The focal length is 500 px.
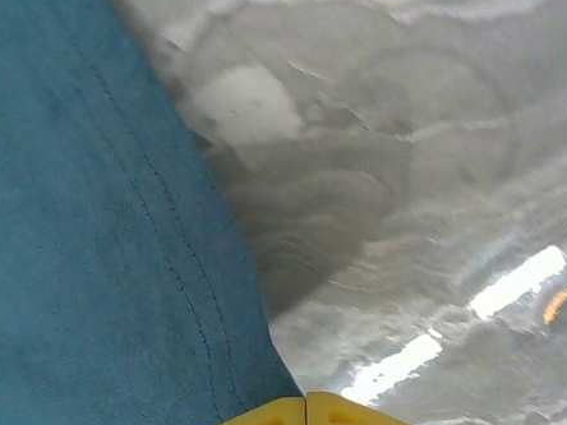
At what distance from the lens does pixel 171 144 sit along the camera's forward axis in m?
0.13

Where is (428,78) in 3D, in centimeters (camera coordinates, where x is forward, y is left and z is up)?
(12.2, -3.6, 3.3)

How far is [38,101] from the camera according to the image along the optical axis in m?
0.14

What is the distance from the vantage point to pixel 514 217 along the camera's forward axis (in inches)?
4.92

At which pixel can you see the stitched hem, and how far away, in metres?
[178, 222], 0.137 metres

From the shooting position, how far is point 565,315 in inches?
5.01

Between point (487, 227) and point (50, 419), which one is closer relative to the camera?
point (487, 227)

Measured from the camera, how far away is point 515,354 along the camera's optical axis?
0.429 feet

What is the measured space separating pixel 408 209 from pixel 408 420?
6.1 centimetres

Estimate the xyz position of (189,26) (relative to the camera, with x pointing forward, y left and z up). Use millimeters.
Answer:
(128, 24, 47)

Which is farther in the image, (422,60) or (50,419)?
(50,419)

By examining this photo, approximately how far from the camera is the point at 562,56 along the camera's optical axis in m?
0.12

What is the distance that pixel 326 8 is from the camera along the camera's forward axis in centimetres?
12.3

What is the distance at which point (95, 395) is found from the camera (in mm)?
150

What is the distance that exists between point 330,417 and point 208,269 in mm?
67

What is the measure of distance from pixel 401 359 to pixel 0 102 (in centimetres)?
13.1
